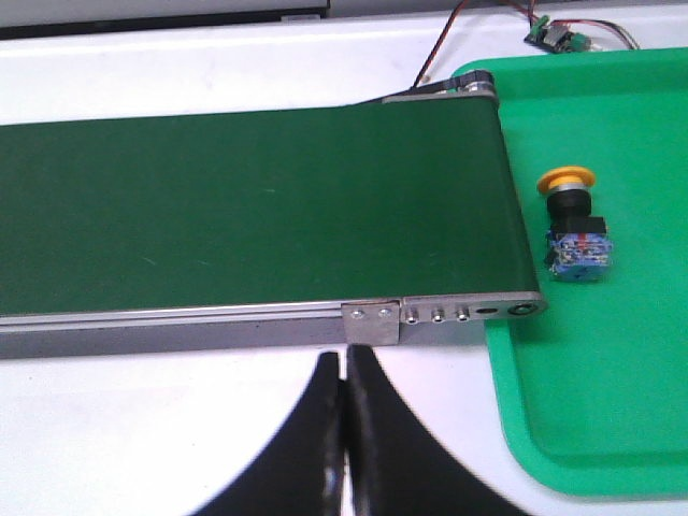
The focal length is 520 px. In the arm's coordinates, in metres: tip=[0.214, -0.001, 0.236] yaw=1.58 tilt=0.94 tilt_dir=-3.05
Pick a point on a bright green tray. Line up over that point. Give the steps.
Bright green tray: pixel (591, 373)
Going straight down, the gripper lands at: (399, 511)
Offset right in the picture: about 0.125 m
Offset up in the picture: about 0.071 m
Picture right, in the arm's axes = (cos(yaw), sin(yaw)) = (cos(1.58), sin(1.58)) = (-0.009, 1.000)
Picture up, in the arm's axes = (-sin(yaw), cos(yaw)) = (-1.000, -0.009)
Move = offset right * picture right + offset up * picture up = 0.125 * (-0.009, 1.000) + 0.071 * (-1.000, -0.009) = (-0.072, 0.124) m
New position = tip + move = (0.214, -0.001) + (-0.072, 0.124) = (0.142, 0.123) m
Length of the move = sqrt((-0.072)^2 + 0.124^2) = 0.143 m
Already lined up (within 0.02 m)? 0.143 >= 0.02, so no
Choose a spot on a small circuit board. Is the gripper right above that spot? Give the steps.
Small circuit board: pixel (548, 37)
Going straight down, the gripper lands at: (399, 511)
Offset right in the picture: about 0.162 m
Offset up in the picture: about 0.363 m
Picture right, in the arm's axes = (cos(yaw), sin(yaw)) = (cos(1.58), sin(1.58)) = (-0.009, 1.000)
Picture up, in the arm's axes = (-sin(yaw), cos(yaw)) = (-1.000, -0.009)
Move = offset right * picture right + offset up * picture up = 0.162 * (-0.009, 1.000) + 0.363 * (-1.000, -0.009) = (-0.364, 0.159) m
New position = tip + move = (0.214, -0.001) + (-0.364, 0.159) = (-0.150, 0.158) m
Length of the move = sqrt((-0.364)^2 + 0.159^2) = 0.397 m
Lined up (within 0.02 m)? 0.397 >= 0.02, so no
